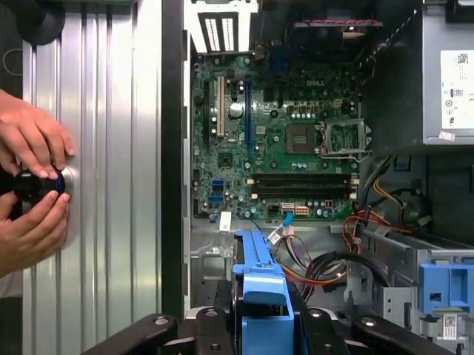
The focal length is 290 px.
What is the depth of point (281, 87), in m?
0.434
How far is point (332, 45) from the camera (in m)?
0.337
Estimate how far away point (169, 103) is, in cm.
27.8
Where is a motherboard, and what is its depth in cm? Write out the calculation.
Location: (280, 138)
Edges: (278, 216), (279, 70)
Span in pixels = √((279 - 278)² + (216 - 70)²) = 146 px
Physical span ≈ 21.7 cm
Distance = focal length · physical span / span in pixels = 290 · 21.7 / 146 = 43.1 cm
